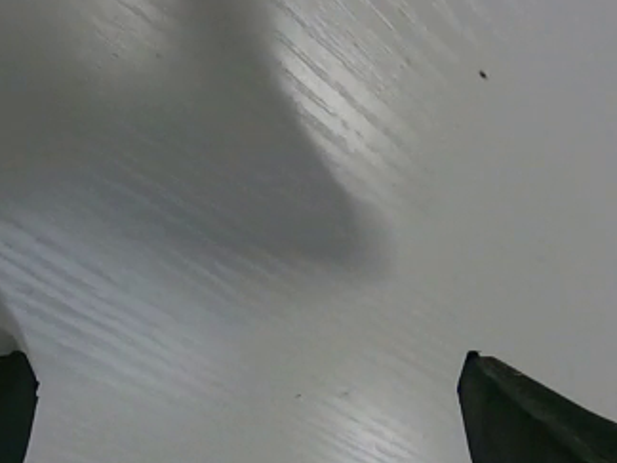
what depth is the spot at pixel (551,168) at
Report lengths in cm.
17.1 cm
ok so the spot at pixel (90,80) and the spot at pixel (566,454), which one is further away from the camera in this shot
the spot at pixel (90,80)
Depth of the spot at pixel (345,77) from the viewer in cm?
13.8 cm
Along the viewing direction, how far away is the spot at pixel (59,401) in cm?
15.3 cm
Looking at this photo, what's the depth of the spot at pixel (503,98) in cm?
15.5 cm
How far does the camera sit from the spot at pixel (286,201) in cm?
14.8 cm
